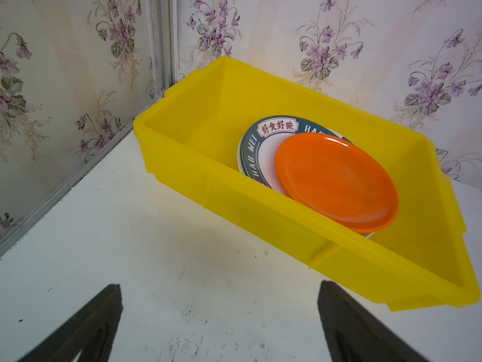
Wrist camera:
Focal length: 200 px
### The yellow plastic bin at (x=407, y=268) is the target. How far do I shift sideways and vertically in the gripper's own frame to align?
16.1 cm to the right, 5.5 cm down

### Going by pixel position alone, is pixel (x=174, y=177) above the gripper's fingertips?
yes

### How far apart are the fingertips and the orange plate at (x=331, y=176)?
24.3 cm

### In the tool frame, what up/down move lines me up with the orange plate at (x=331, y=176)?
3.4 cm down

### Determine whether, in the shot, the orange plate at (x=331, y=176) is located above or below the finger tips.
above

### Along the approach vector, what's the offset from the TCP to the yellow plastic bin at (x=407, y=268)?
6.0 cm

